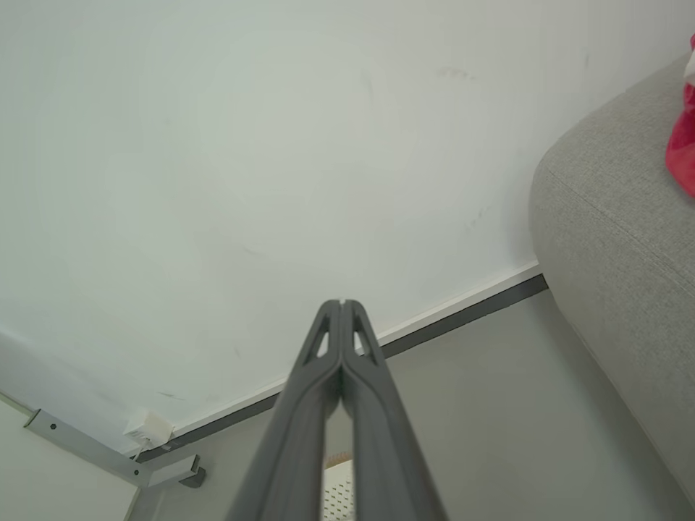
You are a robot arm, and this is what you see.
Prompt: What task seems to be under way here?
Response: It isn't clear, as the gripper is closed and doesn't seem to be holding anything.

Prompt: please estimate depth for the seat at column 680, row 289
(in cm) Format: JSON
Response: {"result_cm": 21.7}

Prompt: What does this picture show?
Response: A closed grey gripper points into a room with a plain white wall, a grey floor and part of a grey upholstered piece of furniture on the right.

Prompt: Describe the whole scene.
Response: The view is tilted, with a white, slightly scuffed wall meeting a grey floor along a dark strip. A grey fabric-covered piece of furniture is on the right with something pink or red and white on it, and a white panel with a metal edge is at the lower left near a small white box on the wall. The dark grey fingers of a gripper reach up from the bottom, in front of a pale item with small holes.

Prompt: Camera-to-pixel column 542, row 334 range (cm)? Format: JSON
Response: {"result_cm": 61.0}

